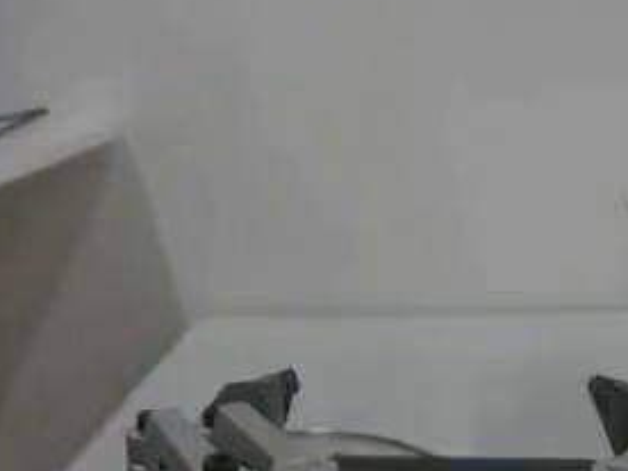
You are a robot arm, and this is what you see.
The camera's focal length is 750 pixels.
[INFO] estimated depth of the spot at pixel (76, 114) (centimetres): 80.2
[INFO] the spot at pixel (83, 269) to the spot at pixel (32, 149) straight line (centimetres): 20.9
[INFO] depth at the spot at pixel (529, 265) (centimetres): 72.9
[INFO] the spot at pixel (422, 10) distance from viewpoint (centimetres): 69.3
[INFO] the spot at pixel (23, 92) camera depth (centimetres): 81.1
